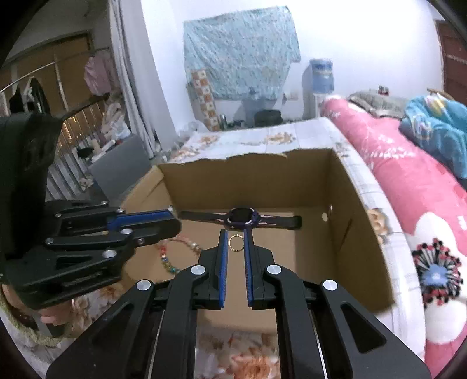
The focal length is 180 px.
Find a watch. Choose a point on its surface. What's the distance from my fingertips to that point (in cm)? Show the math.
Where the fingertips would meet: pixel (240, 241), depth ≈ 12.9 cm
Watch: pixel (239, 219), depth ≈ 29.7 cm
Ahead = object depth − fingertip depth = 29.7 − 12.9 = 16.8 cm
Right of the fingertips ≈ -0.1 cm
Down from the fingertips ≈ 0.9 cm
Total distance = √(ahead² + right² + down²) = √(16.8² + (-0.1)² + 0.9²) = 16.8 cm
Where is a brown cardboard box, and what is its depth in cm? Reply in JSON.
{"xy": [334, 245], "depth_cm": 22.3}
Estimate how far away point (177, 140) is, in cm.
179.6
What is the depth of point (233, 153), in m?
0.537
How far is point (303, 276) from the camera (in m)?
0.211
